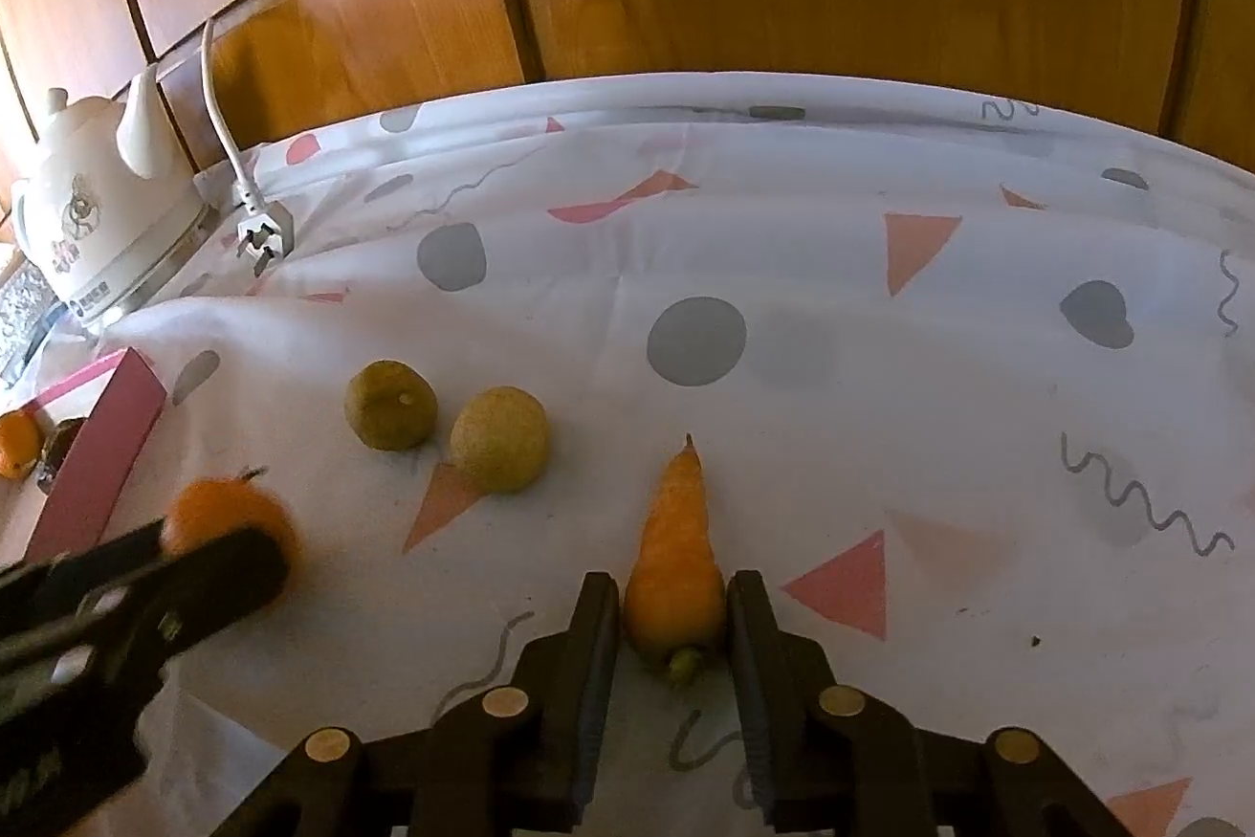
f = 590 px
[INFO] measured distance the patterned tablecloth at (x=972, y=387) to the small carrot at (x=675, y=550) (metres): 0.096
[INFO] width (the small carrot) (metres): 0.017
